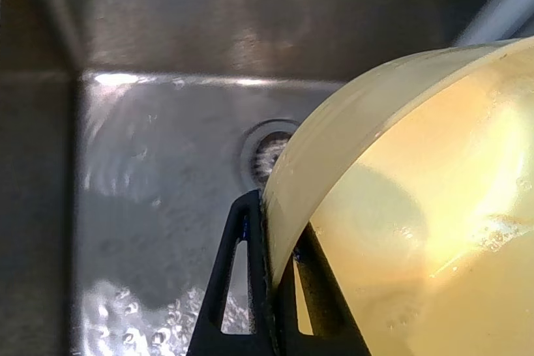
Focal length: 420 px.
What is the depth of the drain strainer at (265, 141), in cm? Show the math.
Physical span: about 8.4 cm
Edges: (243, 181), (278, 119)
Apparent span = sqrt((278 - 243)^2 + (181 - 119)^2) = 71 px
Depth = focal length * physical span / apparent span = 420 * 8.4 / 71 = 49.7 cm
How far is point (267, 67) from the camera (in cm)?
45.9
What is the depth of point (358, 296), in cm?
16.3
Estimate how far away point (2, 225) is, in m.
0.261
